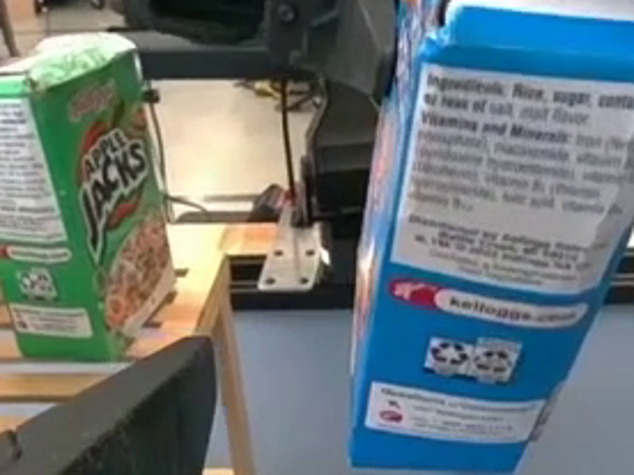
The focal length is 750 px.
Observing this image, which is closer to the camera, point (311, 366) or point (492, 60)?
point (492, 60)

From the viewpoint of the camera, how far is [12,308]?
313 millimetres

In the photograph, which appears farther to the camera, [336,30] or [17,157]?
[17,157]

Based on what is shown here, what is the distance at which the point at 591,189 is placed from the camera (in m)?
0.092

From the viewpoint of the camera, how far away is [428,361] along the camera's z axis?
11.7 centimetres

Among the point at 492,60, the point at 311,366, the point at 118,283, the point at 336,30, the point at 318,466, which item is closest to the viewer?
the point at 492,60

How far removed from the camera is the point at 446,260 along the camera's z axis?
0.104 meters

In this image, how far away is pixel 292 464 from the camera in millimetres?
492

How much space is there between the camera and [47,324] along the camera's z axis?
310 millimetres

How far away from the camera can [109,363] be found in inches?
12.56

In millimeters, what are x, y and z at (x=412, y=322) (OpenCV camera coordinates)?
(15, 13, 113)

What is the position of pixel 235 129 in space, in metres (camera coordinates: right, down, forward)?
(-0.349, -0.473, 3.311)

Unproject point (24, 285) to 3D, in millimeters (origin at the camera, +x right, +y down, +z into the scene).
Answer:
(-115, 19, 304)

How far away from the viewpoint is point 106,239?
1.012 ft

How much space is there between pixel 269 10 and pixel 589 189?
151 mm

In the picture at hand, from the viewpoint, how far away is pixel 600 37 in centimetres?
8.3

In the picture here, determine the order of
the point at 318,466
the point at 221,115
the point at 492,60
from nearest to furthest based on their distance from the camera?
1. the point at 492,60
2. the point at 318,466
3. the point at 221,115

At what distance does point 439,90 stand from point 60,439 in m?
0.057

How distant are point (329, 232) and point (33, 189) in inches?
15.75

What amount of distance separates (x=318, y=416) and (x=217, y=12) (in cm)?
35.5

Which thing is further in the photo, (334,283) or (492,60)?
(334,283)

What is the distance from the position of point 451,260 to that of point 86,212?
219 mm

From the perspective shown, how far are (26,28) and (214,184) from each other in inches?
103.89
